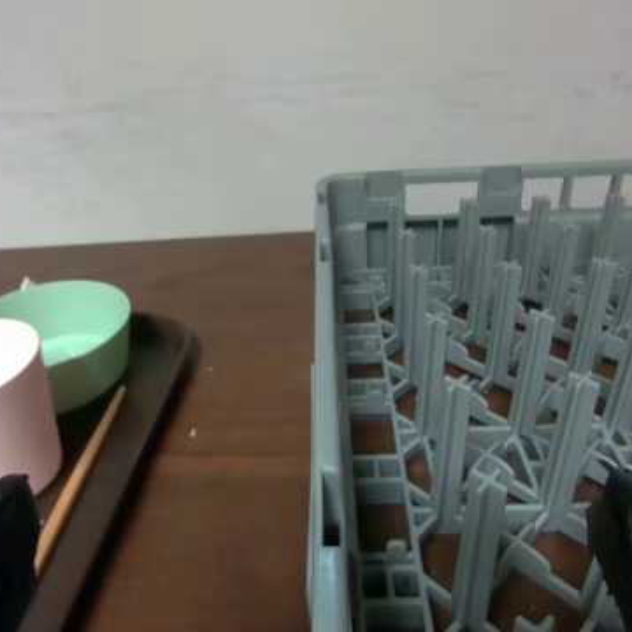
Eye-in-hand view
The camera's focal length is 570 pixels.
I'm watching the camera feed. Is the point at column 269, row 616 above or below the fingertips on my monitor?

Below.

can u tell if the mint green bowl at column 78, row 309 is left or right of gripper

Left.

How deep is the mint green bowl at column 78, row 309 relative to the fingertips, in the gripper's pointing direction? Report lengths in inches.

12.7 inches.

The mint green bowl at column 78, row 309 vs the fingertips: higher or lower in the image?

Higher.

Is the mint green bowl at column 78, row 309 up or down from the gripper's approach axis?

Down.

